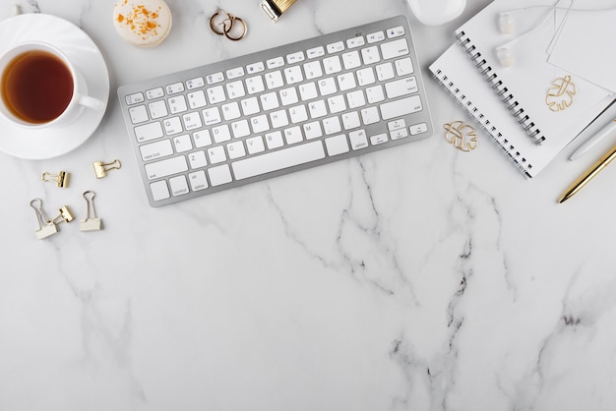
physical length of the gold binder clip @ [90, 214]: 1.5 inches
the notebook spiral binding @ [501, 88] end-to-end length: 5.1 inches
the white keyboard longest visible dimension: 11.1 inches
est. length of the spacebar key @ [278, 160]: 3.5 inches
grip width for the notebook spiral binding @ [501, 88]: 0.4 inches
